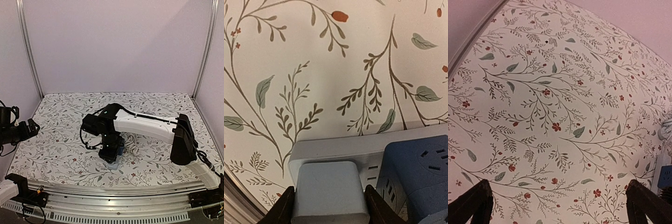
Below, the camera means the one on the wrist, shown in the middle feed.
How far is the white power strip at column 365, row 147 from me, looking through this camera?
11.6 centimetres.
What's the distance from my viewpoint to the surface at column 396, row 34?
10.2 centimetres.
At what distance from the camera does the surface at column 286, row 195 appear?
7.7 centimetres.
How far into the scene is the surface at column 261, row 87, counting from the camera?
10.9 centimetres.
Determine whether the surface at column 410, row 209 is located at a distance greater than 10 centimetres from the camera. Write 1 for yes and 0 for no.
0
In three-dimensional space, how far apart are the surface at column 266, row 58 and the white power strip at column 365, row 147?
9.7 centimetres.
